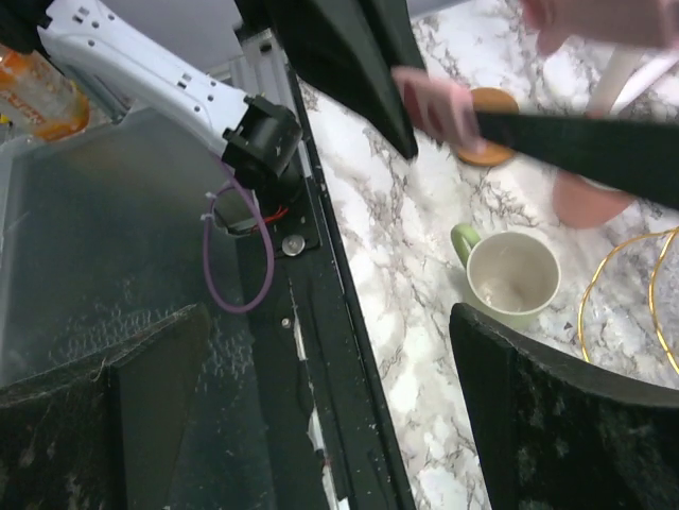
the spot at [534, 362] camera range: 9 cm
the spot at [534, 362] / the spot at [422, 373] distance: 38 cm
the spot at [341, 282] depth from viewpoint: 51 cm
